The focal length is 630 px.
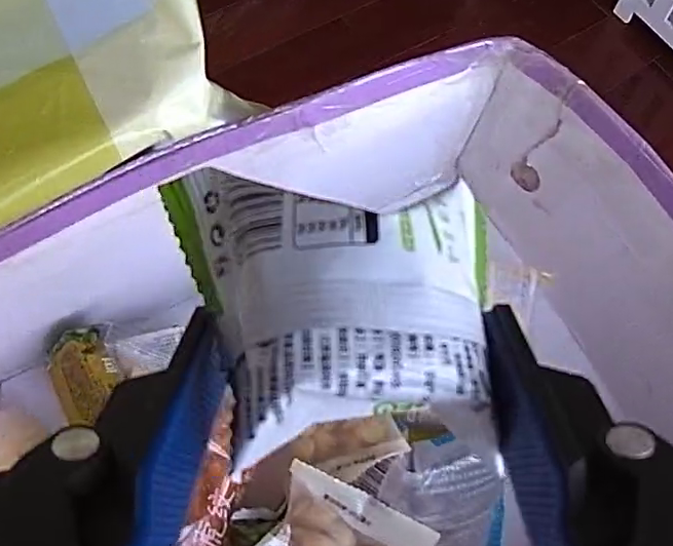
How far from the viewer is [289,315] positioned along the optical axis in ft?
0.320

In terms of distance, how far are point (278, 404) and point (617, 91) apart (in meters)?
1.055

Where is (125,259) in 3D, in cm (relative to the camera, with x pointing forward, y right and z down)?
(25.1, -8.6, -0.4)

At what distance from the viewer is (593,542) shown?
6.8 cm

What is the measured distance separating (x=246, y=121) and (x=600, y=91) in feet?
3.038

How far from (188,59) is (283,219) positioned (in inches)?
4.78

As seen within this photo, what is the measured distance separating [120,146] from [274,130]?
0.195ft

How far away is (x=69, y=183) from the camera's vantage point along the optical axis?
0.195 meters

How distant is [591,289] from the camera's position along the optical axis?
11.47 inches

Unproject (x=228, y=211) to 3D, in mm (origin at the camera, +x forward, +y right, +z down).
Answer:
(110, -19, -11)

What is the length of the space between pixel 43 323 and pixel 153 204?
3.32 inches

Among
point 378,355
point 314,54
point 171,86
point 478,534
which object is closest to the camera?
point 378,355

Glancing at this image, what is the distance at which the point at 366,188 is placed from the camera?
1.007ft

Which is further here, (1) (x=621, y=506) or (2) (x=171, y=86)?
(2) (x=171, y=86)

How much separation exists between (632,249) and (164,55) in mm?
207

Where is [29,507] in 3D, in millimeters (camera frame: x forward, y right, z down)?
(68, -38, 30)

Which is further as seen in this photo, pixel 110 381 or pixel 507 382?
pixel 110 381

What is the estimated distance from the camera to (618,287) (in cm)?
27.3

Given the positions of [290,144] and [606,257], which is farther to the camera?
[606,257]

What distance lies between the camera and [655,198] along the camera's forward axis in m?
0.231

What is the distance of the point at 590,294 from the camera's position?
0.966 feet

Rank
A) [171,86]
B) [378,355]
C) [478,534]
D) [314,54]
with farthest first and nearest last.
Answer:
[314,54] → [478,534] → [171,86] → [378,355]

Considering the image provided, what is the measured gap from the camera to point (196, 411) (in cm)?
9.8
